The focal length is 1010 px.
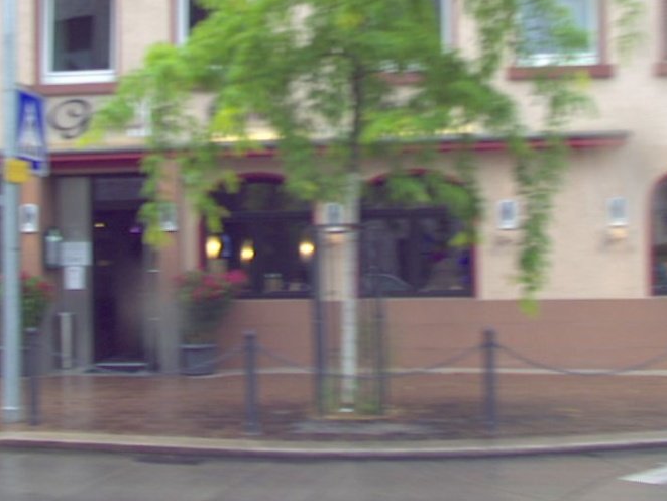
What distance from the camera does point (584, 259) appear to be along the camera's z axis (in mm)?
12701

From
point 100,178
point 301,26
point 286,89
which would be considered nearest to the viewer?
point 301,26

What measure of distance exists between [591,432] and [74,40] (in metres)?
8.94

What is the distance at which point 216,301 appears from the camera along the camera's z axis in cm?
1226

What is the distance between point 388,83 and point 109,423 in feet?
28.5

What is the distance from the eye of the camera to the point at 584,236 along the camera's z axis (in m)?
12.7

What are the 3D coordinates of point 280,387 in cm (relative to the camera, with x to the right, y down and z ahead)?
(-69, 170, 1281)

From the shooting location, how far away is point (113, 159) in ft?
42.1

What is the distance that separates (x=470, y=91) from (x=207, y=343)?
17.2 feet

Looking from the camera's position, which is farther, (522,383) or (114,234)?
(114,234)

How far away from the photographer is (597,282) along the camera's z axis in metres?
12.7

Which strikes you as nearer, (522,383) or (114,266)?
(522,383)

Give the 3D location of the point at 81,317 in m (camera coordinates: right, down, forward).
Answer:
(-3.43, 0.88, 13.43)

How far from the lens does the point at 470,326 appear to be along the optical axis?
12716 millimetres

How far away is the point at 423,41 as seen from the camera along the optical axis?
8465 mm

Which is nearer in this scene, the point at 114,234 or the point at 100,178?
the point at 100,178

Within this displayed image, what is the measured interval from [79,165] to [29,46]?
1693mm

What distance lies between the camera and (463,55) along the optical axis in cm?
942

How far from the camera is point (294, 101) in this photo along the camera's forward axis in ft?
29.0

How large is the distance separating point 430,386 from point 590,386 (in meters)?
1.72

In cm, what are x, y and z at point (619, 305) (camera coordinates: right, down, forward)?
(348, 66, 1268)

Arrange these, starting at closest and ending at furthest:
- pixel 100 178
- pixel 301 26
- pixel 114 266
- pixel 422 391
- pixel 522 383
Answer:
pixel 301 26 → pixel 422 391 → pixel 522 383 → pixel 100 178 → pixel 114 266

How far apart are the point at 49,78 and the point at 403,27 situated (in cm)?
645
